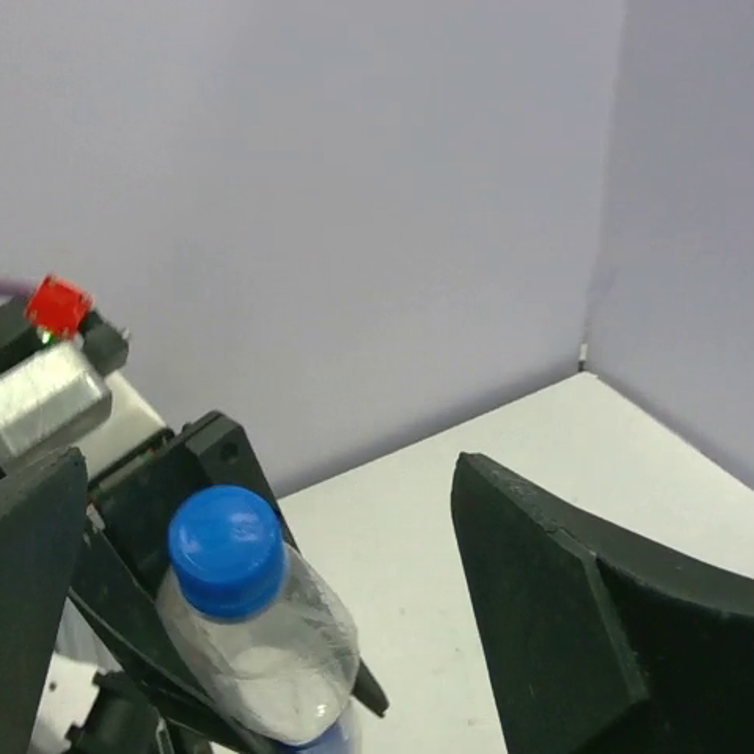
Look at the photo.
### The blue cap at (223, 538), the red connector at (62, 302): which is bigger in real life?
blue cap

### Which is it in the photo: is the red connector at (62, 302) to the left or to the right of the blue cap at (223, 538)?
left

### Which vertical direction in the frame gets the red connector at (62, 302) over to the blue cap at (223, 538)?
down

